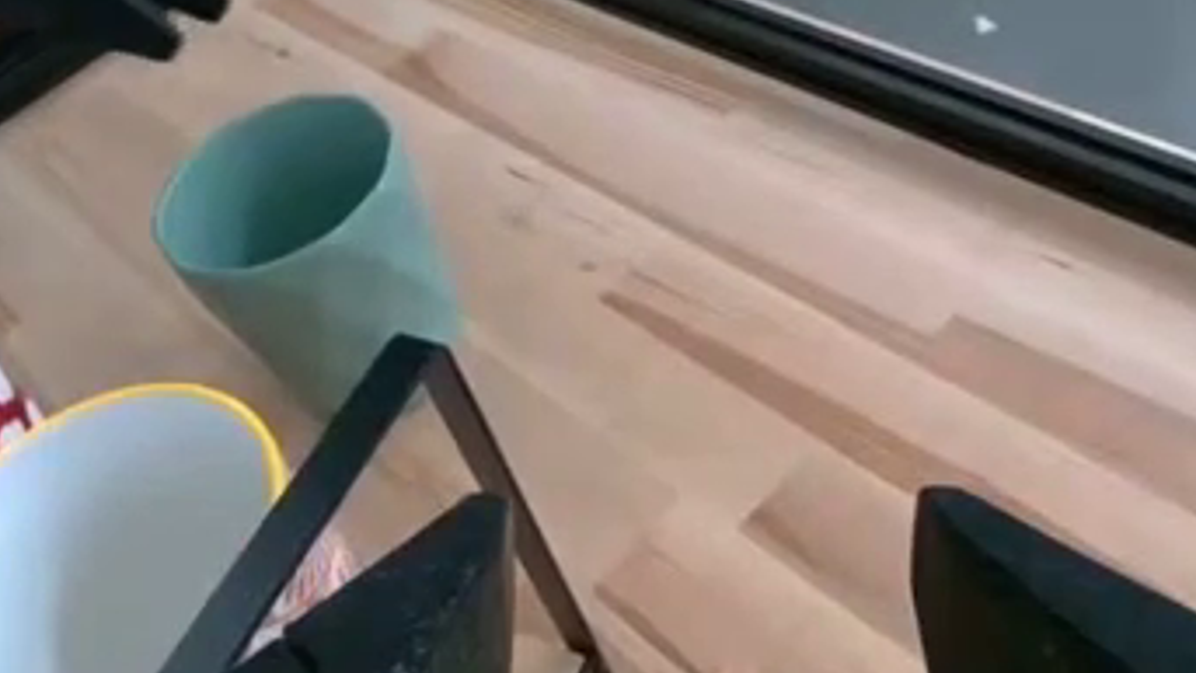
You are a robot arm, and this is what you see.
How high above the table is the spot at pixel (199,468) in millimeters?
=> 150mm
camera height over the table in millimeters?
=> 326mm
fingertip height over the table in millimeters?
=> 230mm
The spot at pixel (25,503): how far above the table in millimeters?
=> 149mm
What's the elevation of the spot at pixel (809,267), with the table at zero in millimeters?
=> 0mm
